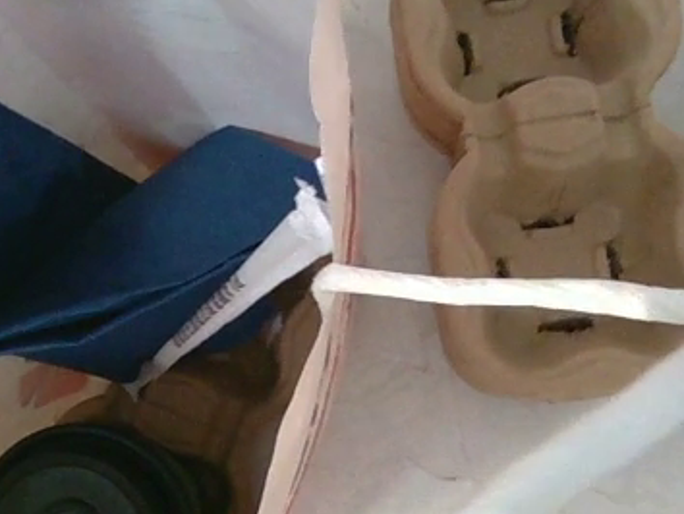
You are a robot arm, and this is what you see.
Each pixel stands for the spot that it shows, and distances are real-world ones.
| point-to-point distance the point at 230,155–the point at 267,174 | 17 mm |
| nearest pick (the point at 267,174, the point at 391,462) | The point at 267,174 |
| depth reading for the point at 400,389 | 382 mm |
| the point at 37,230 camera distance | 226 mm |
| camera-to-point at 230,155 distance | 242 mm |
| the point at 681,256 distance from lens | 310 mm |
